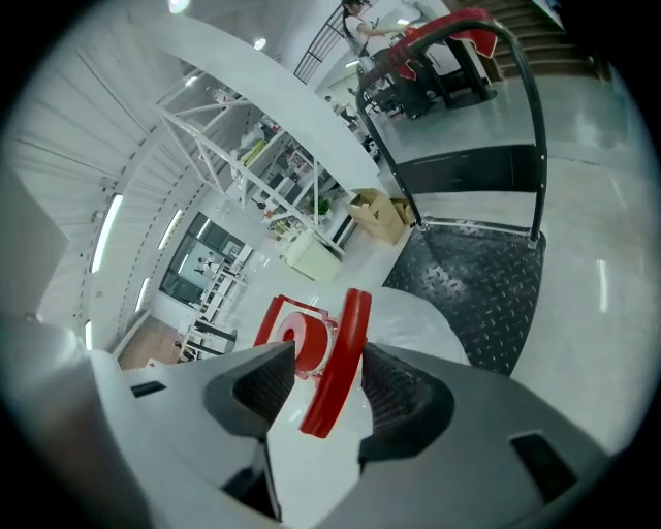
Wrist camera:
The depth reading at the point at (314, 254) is 47 in.
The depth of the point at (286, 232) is 101 in.
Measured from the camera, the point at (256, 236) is 214 in away.
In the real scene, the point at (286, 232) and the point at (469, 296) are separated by 100 in, point to point.
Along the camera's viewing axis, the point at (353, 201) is 45 in out.
